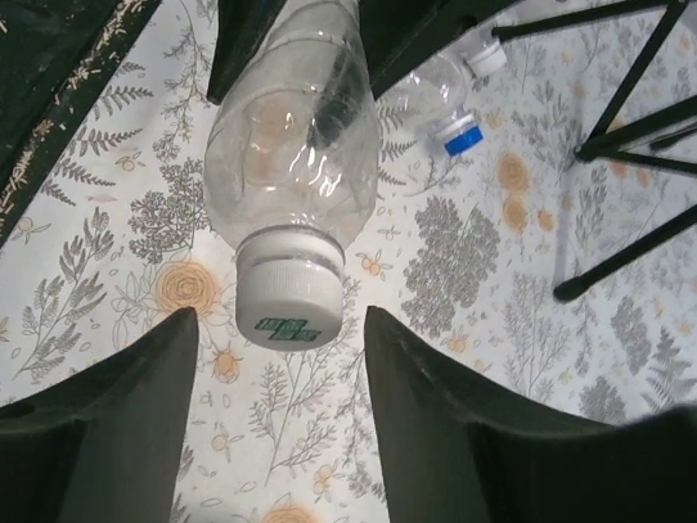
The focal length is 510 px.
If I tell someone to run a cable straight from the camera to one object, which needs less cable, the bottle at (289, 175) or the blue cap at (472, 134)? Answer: the bottle
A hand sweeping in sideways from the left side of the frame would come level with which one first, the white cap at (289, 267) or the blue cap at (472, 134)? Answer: the white cap
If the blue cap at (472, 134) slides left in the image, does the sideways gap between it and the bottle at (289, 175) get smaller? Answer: yes
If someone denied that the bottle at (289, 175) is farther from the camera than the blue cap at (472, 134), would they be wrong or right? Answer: right
